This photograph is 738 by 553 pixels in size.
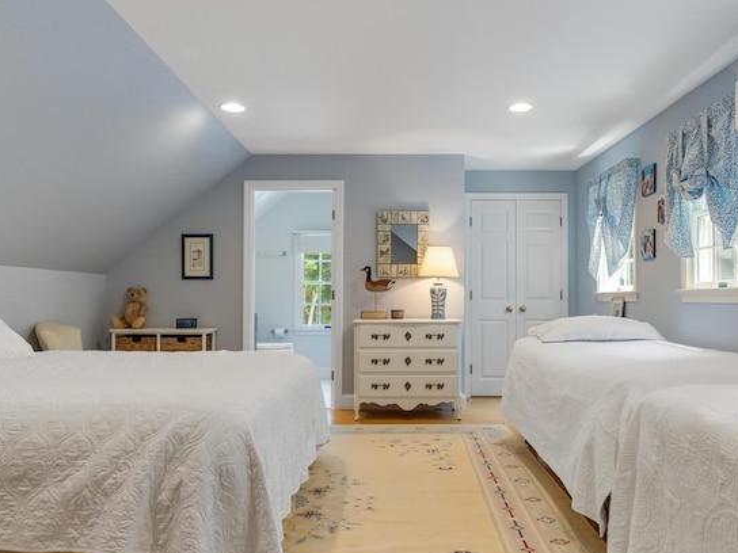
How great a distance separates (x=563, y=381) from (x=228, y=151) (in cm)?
321

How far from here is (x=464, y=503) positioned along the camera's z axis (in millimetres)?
2620

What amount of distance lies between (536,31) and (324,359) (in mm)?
5049

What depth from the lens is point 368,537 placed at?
2.26 meters

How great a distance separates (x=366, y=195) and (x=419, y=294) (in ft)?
3.31

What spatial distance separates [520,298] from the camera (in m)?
5.42

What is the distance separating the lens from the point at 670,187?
3350 millimetres

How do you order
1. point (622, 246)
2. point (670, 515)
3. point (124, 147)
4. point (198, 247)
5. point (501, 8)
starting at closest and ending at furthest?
point (670, 515)
point (501, 8)
point (124, 147)
point (622, 246)
point (198, 247)

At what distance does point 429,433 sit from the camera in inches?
155

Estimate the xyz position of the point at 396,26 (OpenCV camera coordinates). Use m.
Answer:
(0.13, -1.17, 2.52)

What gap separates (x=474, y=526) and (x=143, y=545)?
55.6 inches

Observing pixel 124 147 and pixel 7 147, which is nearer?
pixel 7 147

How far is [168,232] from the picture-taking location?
4890 mm

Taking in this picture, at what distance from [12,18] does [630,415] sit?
2.76m

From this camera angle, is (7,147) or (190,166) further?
(190,166)

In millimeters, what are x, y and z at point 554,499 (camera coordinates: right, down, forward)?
(927, 1116, 2672)

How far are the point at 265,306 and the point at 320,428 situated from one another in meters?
4.30

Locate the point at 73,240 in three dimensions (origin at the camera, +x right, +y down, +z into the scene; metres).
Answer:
(-2.11, -0.26, 3.94)

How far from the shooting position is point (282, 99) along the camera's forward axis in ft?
11.4

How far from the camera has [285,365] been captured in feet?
8.74

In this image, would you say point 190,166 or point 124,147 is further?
point 190,166

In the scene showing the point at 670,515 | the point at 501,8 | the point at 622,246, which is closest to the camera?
the point at 670,515

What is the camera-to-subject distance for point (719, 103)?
285 cm
